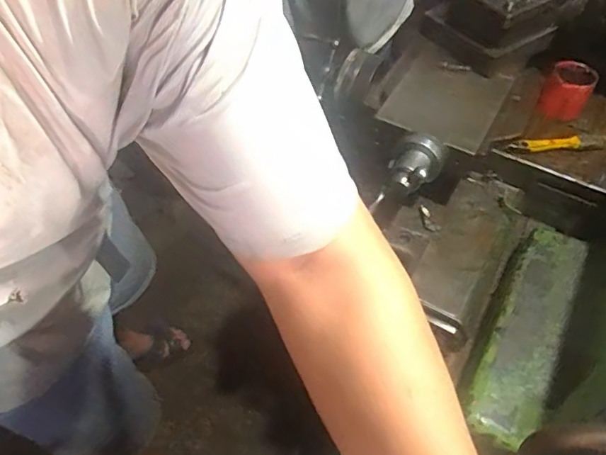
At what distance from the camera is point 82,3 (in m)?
0.216

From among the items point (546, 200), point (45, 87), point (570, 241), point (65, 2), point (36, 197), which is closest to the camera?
point (65, 2)

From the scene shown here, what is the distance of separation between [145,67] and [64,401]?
1.865 ft

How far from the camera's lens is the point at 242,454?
1370 millimetres

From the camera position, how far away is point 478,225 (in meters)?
0.720

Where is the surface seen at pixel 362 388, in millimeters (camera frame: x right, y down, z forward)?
(35, 96, 309)

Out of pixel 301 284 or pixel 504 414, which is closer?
pixel 301 284

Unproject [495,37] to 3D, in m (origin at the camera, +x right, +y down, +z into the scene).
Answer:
(0.266, -0.261, 0.717)

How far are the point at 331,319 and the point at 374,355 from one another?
0.032m

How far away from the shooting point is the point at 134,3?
22.5 centimetres

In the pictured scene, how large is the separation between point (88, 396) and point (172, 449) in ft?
2.450

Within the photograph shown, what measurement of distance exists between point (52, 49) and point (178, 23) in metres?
0.055

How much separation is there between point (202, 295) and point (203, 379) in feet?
0.798

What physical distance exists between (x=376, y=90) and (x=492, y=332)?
18.32 inches

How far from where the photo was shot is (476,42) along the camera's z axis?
2.436ft

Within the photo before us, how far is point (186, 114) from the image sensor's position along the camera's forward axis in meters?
0.261

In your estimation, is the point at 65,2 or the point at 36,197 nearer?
the point at 65,2

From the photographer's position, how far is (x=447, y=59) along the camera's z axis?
763mm

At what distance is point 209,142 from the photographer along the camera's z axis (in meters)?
0.270

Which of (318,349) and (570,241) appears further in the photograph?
(570,241)

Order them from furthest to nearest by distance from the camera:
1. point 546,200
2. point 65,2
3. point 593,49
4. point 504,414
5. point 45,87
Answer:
point 593,49
point 546,200
point 504,414
point 45,87
point 65,2

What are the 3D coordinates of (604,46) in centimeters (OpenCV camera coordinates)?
(55.3, -33.2, 95.5)

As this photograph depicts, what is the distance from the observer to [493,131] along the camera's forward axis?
29.71 inches
